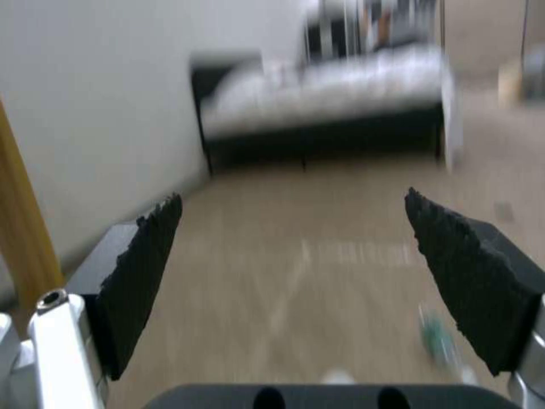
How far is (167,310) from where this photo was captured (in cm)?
93.7

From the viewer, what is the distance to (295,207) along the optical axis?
4.452 feet

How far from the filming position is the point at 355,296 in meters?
0.838

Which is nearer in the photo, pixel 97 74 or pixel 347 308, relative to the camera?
pixel 347 308

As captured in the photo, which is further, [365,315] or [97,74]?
[97,74]

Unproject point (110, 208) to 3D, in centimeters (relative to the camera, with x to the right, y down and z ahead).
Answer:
(-105.5, 2.6, 179.8)

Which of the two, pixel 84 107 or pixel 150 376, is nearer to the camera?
pixel 150 376

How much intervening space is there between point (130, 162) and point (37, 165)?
21.70 inches

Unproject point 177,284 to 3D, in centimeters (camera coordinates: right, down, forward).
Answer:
(-35.7, 22.9, 104.0)

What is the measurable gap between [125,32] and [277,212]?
4.787 feet

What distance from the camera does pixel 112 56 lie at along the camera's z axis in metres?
1.793

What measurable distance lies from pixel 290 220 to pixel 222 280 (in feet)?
1.303

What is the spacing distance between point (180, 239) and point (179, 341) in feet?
1.793

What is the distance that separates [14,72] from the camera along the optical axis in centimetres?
135.1

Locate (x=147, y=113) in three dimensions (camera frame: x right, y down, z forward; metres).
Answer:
(-0.932, -0.495, 2.054)

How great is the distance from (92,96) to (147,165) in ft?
1.617

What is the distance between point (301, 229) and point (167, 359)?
0.640 m

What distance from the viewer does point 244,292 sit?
94.3 centimetres

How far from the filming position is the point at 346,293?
85.6 centimetres

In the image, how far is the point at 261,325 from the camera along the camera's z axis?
81.7cm

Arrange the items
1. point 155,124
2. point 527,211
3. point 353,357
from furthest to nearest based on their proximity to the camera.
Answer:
1. point 155,124
2. point 527,211
3. point 353,357

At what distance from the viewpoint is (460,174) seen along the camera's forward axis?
1.340 meters

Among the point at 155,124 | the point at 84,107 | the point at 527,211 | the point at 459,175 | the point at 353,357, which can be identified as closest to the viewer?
the point at 353,357
